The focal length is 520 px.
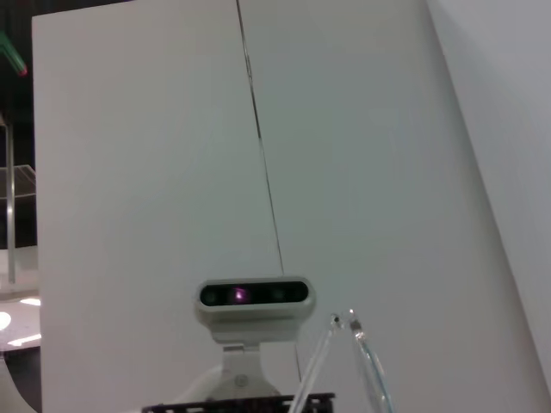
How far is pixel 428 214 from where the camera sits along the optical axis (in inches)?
33.74

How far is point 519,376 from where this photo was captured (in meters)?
0.797

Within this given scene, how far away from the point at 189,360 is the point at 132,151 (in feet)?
1.145

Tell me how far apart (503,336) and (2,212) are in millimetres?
4160

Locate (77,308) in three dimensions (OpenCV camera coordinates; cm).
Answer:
(-31.0, 15.4, 80.2)

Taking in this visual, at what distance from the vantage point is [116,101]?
2.894ft

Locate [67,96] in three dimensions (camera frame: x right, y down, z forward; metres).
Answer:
(-0.359, -0.187, 0.884)

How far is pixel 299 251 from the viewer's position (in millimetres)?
834

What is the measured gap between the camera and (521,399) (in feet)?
2.588

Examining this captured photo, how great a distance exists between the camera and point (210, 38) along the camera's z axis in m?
0.910

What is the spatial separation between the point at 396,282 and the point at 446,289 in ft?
0.259

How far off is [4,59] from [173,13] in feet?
10.036

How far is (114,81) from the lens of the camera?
889mm

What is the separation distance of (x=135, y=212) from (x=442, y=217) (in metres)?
0.498

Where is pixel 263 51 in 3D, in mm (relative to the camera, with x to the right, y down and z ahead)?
(-30, -272, 907)

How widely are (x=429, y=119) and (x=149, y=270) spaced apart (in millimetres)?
529

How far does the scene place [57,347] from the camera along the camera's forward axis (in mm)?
787

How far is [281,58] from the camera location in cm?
90.5
